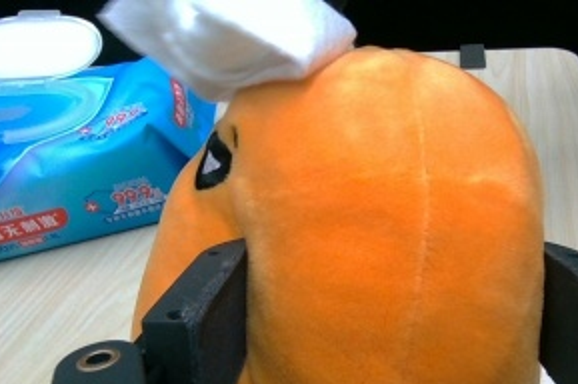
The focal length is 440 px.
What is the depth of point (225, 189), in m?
0.090
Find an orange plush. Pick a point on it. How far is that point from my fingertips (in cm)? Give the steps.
Where the fingertips would meet: pixel (386, 269), depth ≈ 11.4 cm
Orange plush: pixel (377, 195), depth ≈ 7.3 cm
Ahead = object depth - fingertip depth = 7.3 - 11.4 = -4.1 cm
Right of the fingertips ≈ -0.5 cm
Down from the fingertips ≈ -1.5 cm
Total distance = √(ahead² + right² + down²) = √((-4.1)² + (-0.5)² + (-1.5)²) = 4.4 cm
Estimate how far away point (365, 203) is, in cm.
7.3
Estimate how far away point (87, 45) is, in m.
0.308
